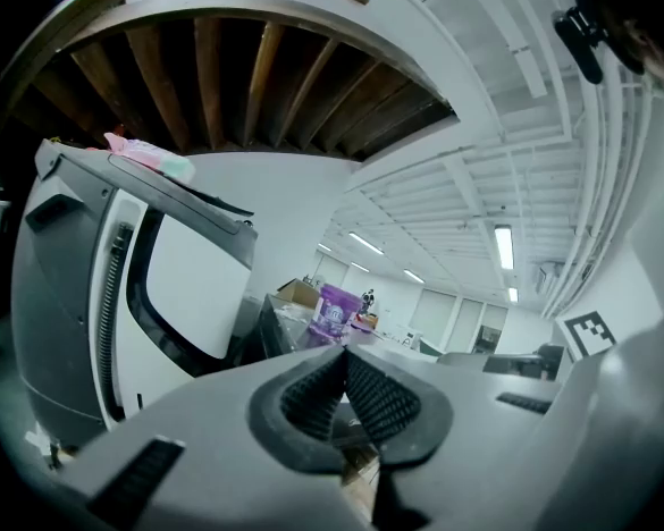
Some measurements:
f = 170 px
(1) Is the point at (313, 251) or is the point at (225, 176) the farther one from the camera? Answer in JSON.
Solution: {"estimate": "point at (313, 251)"}
(2) Roughly how far is the point at (276, 134) from the point at (478, 178) in the actual scene (m)? Answer in JSON.
Solution: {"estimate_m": 2.05}
(3) the depth at the point at (276, 134) (m)? Answer in JSON.
Solution: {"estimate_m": 1.18}
(4) Estimate depth: the point at (349, 277). I need it in m. Answer in JSON.
Solution: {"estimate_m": 5.96}
(5) what is distance of the point at (192, 227) to the camera
I need it in m. Answer in JSON.
Solution: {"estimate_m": 0.29}
